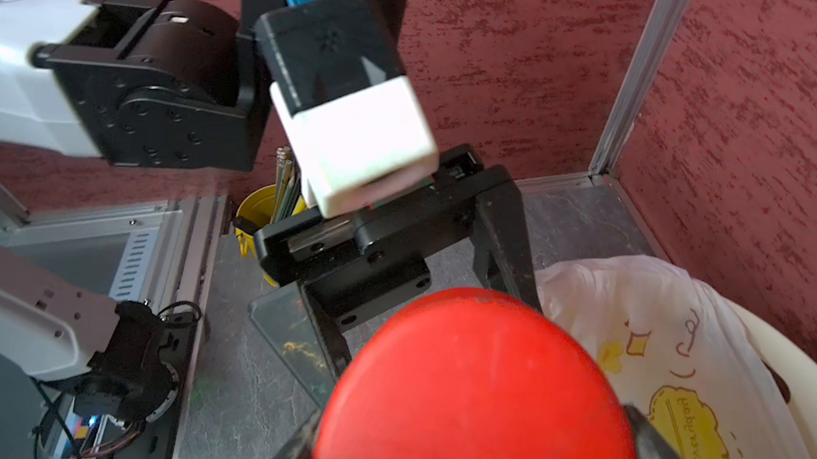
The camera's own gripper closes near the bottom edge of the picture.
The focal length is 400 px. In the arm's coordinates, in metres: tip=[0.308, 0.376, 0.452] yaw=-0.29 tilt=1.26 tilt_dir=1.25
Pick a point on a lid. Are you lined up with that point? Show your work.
Lid: pixel (472, 446)
Spot straight below the gripper: (469, 436)
Gap right in the image ≈ -0.002 m
Gap up in the image ≈ -0.009 m
Image right, in the arm's axes = (cos(yaw), sin(yaw)) = (cos(-0.29), sin(-0.29)) = (0.958, -0.286)
Image up, in the arm's axes = (-sin(yaw), cos(yaw)) = (0.286, 0.958)
Move = gap right × image right + gap up × image up = -0.002 × (0.958, -0.286) + (-0.009) × (0.286, 0.958) = (-0.004, -0.008) m
Target = tip + move = (0.308, 0.376) + (-0.004, -0.008) = (0.304, 0.368) m
Distance to move = √((-0.004)² + (-0.008)²) = 0.009 m
Lined up (within 0.02 m)? 0.009 < 0.02, so yes
